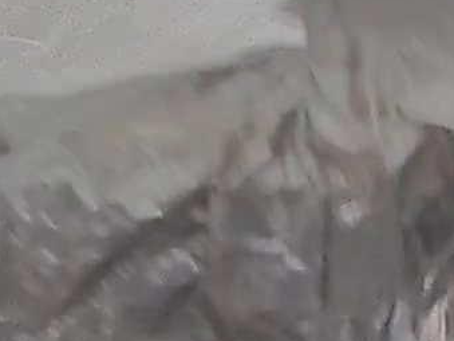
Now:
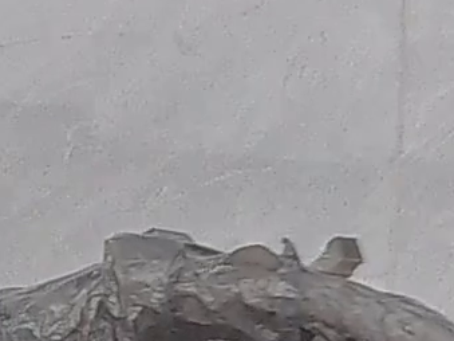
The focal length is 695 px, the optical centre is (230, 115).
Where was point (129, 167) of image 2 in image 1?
out of view
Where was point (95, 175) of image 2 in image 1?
[168, 3]
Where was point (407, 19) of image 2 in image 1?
out of view
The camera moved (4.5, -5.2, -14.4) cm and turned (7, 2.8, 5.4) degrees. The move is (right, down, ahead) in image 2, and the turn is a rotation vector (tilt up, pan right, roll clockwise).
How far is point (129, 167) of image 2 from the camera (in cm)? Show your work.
In image 1: out of view, so can't triangulate
Estimated depth ≈ 48.7 cm
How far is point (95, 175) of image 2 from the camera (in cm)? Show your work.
In image 1: (168, 3)
Lens distortion: small
With the camera's turn undone = (168, 3) rotated by (-7, -2.8, -5.4) degrees = (128, 96)
Disparity in y = 96 - 175 = -79 px
Pixels from centre = 96 - 115 = -19 px
Depth = (focal length × move down - pixels from centre × move ahead) / disparity = (695 × (-5.2) - (-19) × (-14.4)) / (-79) = (-3614 - 273.6) / (-79) = -3887.6 / (-79) = 49.2 cm
